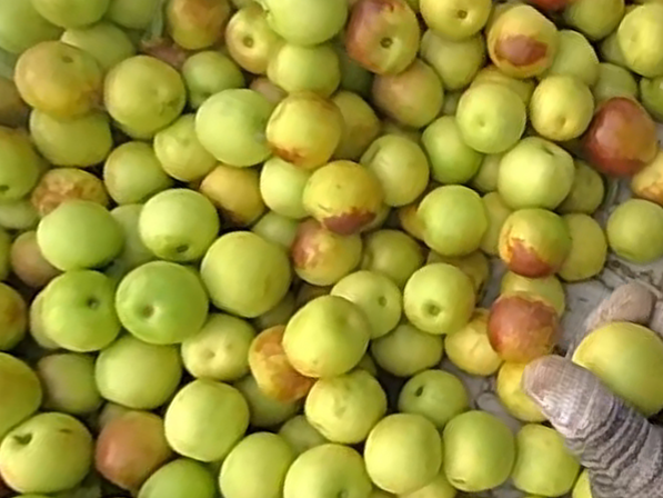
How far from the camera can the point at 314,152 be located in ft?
1.325

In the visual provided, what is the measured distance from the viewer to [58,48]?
0.433m

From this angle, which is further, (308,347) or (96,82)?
(96,82)

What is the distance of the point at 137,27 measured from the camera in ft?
1.557

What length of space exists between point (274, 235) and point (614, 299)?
0.635 ft

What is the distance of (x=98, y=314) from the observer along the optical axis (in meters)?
0.414

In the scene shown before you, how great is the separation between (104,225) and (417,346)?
162 millimetres

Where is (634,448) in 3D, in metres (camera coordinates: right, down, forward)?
(0.107, 0.071, 0.274)

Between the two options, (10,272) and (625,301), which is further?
(10,272)

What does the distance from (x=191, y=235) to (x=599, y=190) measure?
0.211 metres

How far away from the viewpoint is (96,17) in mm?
448

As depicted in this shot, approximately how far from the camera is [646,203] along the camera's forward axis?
16.37 inches

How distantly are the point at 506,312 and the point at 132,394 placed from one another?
0.599 feet

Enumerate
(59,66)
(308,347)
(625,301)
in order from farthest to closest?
(59,66) → (308,347) → (625,301)

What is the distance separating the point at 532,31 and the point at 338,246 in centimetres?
14.5

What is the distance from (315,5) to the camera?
392 millimetres

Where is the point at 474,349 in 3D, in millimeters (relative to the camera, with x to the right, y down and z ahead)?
(74, 51, 414)

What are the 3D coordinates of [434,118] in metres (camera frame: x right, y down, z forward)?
(0.057, -0.070, 0.440)

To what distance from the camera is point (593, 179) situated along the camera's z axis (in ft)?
1.407

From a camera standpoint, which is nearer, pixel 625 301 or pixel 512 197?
pixel 625 301

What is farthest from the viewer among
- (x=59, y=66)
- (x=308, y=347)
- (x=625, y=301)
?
(x=59, y=66)

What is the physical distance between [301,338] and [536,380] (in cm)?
13.0

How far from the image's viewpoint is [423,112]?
17.23 inches
